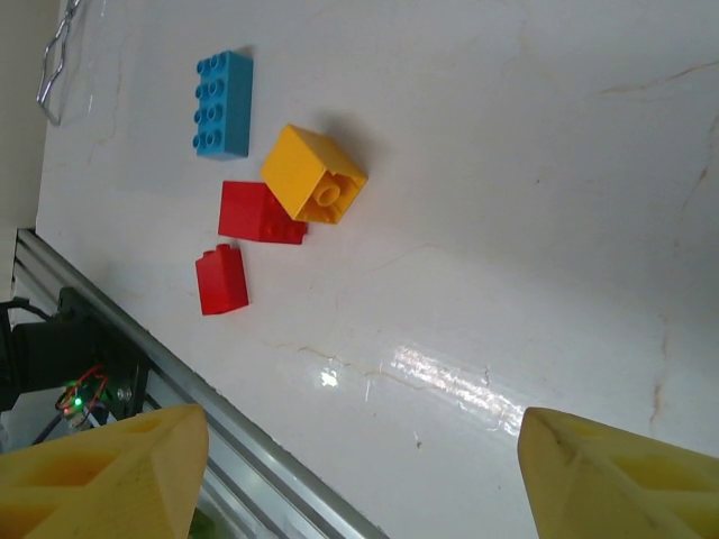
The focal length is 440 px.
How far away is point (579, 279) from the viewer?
0.162 m

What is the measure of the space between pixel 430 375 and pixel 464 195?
82mm

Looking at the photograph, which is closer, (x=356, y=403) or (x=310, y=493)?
(x=356, y=403)

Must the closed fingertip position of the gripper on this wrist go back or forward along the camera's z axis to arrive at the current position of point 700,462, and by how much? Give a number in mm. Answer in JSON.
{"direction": "back", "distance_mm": 26}

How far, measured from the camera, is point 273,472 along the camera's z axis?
0.887 feet

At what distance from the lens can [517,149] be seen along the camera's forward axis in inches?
6.95

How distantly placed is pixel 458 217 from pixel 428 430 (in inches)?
3.86

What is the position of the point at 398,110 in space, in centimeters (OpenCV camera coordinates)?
(2.0, -7.7, 21.3)

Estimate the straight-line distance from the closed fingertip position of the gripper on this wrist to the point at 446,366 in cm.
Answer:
11.0

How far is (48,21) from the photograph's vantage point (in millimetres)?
567

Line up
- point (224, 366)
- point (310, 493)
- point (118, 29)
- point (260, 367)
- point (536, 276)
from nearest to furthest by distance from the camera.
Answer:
point (536, 276) < point (310, 493) < point (260, 367) < point (224, 366) < point (118, 29)

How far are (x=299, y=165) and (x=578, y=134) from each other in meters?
0.120

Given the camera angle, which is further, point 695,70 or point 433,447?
point 433,447

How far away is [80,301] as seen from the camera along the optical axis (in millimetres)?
454

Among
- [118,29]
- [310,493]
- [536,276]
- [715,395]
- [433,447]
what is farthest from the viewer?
[118,29]

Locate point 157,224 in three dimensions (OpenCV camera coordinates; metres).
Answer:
(-0.166, -0.038, 0.365)

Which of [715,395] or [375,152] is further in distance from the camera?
[375,152]

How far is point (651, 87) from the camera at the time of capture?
14.8 cm

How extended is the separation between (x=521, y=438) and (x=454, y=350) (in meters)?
0.101

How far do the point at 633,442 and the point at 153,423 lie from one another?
0.084m

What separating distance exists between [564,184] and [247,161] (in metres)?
0.198

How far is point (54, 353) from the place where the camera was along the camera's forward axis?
38.3cm

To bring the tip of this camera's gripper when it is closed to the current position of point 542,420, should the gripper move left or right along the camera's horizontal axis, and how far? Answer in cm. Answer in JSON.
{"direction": "right", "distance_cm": 3.4}

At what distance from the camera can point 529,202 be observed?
17.4 cm

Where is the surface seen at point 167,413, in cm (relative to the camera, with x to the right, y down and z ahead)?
(-3.6, 2.8, 8.4)

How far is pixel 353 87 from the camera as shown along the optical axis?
9.13 inches

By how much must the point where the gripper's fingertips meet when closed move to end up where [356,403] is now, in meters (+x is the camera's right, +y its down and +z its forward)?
(-0.002, 0.036, 0.135)
